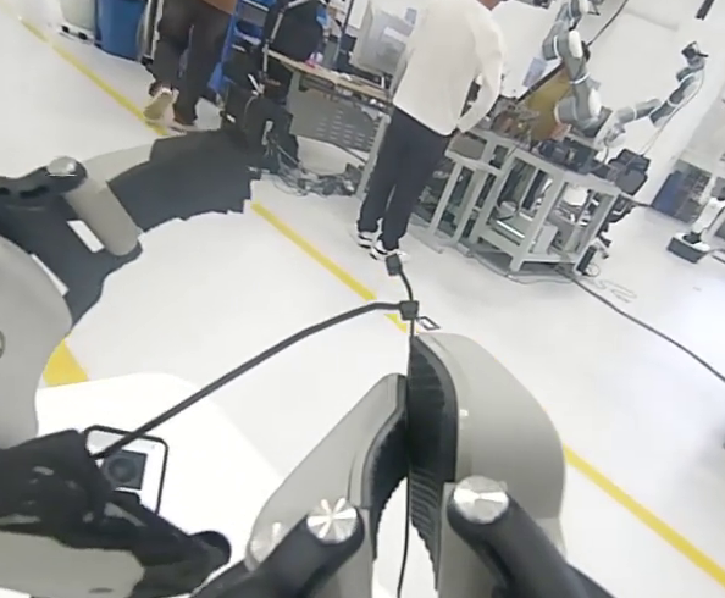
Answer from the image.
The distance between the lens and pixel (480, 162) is 12.4 ft.
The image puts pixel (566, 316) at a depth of 11.5 ft.
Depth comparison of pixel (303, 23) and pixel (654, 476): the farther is pixel (303, 23).
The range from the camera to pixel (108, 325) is 6.0 ft.
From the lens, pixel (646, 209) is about 20.3 ft away.
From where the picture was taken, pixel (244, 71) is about 13.3 ft away.
